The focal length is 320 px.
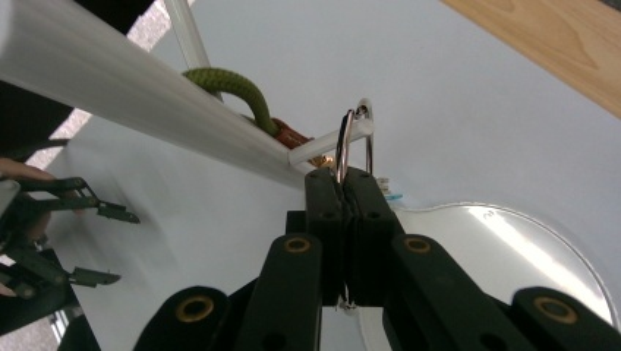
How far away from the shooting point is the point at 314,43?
32.5 cm

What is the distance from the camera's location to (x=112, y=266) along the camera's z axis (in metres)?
0.36

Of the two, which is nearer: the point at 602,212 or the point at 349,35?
the point at 602,212

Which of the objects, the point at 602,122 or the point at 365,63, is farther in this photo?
the point at 365,63

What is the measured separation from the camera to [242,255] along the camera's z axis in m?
0.31

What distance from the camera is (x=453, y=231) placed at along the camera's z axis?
247mm

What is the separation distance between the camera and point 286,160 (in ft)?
0.51

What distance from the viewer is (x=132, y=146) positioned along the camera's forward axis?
0.38 metres

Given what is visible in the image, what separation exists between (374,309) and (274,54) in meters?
0.27

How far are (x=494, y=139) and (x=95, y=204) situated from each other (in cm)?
36.3

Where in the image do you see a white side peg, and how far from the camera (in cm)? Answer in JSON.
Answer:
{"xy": [333, 139], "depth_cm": 11.9}

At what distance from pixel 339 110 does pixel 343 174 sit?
0.20 m

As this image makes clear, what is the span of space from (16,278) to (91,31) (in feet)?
1.03

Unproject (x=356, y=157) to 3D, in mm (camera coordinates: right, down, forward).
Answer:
(43, -16, 293)

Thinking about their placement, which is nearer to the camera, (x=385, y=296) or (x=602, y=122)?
(x=385, y=296)

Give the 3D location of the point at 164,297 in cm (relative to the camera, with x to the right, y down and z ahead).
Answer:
(-15.3, 13.0, 33.5)

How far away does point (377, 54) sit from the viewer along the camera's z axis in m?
0.30

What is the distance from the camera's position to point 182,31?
0.11 meters
